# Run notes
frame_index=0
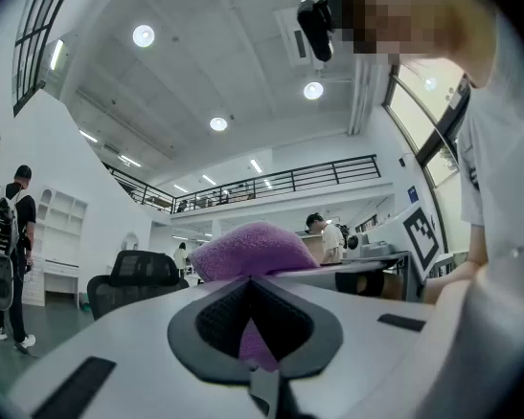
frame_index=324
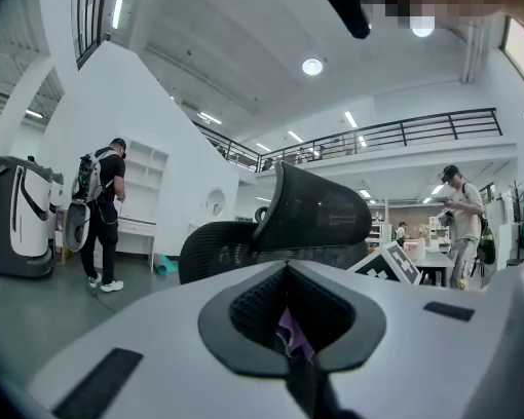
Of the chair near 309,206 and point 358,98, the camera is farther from point 358,98.
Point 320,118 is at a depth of four hundred twenty-four centimetres.
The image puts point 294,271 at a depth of ten centimetres.
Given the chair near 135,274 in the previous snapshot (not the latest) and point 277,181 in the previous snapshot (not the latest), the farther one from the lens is point 277,181 in the previous snapshot (not the latest).
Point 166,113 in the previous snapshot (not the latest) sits three hundred sixty-six centimetres from the camera.
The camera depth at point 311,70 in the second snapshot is two hundred seventy-four centimetres.
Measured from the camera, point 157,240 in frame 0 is four hundred ninety-one centimetres away.
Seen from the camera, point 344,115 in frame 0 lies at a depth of three hundred eighty-seven centimetres.
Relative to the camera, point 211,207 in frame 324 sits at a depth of three hundred thirty-two centimetres.
